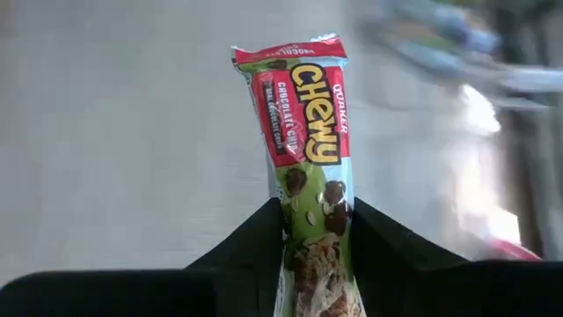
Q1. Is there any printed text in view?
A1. Yes, on the wrapper.

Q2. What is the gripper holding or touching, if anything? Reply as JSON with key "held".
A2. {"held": "Quaker Chewy chocolate chip granola bar"}

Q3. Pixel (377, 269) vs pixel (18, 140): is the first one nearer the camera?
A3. yes

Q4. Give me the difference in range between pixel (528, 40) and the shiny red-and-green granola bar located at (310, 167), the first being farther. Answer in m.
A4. 0.212 m

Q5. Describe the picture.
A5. A black gripper holds a wrapped Quaker Chewy chocolate chip granola bar above a blurry light grey surface, with some out-of-focus items at the right.

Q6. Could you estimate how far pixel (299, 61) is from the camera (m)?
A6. 0.092 m

